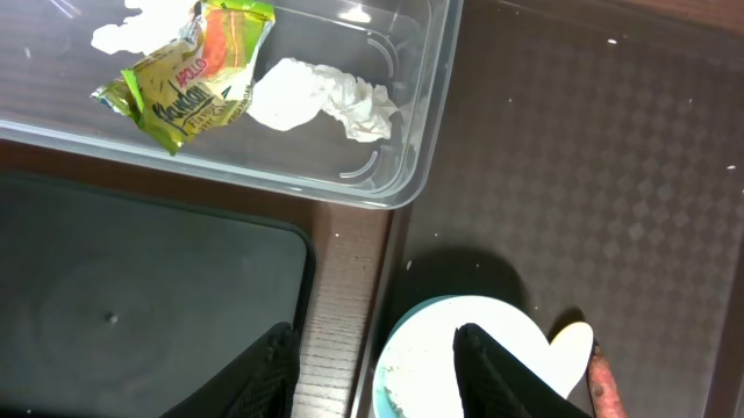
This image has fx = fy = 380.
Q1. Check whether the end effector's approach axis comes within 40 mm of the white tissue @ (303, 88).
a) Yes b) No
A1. b

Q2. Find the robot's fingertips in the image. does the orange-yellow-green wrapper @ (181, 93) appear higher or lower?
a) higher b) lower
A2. a

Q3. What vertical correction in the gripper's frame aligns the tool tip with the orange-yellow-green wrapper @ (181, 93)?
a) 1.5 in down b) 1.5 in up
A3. b

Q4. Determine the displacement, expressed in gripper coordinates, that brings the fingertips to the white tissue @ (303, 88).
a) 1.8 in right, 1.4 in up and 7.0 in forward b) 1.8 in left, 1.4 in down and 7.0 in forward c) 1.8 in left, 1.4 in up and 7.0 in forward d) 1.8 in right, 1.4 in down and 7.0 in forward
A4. c

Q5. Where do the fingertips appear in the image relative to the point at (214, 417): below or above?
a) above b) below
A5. a

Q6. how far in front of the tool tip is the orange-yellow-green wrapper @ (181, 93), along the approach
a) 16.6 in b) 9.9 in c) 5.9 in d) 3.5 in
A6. c

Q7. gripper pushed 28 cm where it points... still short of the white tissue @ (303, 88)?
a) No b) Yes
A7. a

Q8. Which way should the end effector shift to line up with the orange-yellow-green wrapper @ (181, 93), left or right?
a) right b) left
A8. b

